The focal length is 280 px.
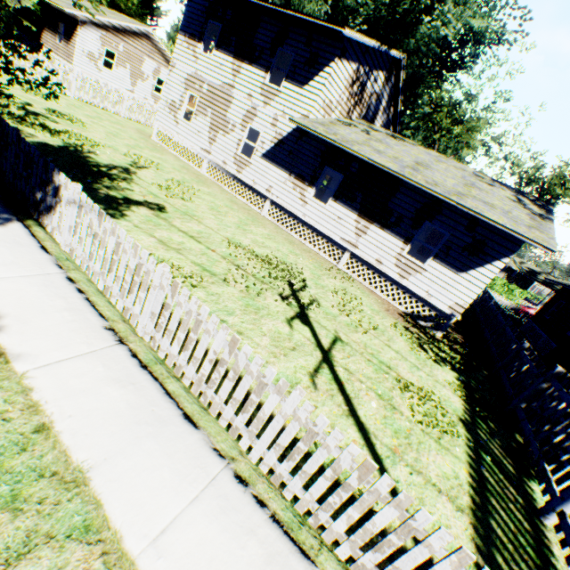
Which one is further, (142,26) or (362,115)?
(142,26)

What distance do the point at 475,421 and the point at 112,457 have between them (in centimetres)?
798

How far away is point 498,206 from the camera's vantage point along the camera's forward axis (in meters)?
10.6

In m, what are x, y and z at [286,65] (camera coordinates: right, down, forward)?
(0.07, -11.40, 14.80)

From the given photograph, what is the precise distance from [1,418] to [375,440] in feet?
16.5

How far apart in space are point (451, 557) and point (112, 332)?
15.1 ft

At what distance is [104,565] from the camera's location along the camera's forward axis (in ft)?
7.33

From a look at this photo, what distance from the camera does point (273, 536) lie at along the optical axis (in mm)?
2941

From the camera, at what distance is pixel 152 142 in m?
17.8

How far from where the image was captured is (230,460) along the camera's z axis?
339 cm

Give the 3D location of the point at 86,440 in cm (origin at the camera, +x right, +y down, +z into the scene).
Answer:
(-201, 157, 288)

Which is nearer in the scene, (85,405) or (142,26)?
(85,405)

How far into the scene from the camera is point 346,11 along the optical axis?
26.4 meters

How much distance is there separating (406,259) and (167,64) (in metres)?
31.8

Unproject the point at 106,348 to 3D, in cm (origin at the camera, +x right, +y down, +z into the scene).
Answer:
(-243, 87, 388)

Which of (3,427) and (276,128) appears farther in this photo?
(276,128)

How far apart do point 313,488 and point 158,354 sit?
2.81m

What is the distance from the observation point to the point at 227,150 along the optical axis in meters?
15.6

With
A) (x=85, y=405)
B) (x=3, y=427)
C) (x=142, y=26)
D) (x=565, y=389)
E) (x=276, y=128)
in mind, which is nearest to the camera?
(x=3, y=427)

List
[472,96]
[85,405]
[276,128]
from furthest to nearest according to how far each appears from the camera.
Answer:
[472,96]
[276,128]
[85,405]

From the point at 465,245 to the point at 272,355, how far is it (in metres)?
9.18

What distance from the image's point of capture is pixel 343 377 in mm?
6102

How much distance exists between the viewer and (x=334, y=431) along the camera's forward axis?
292cm
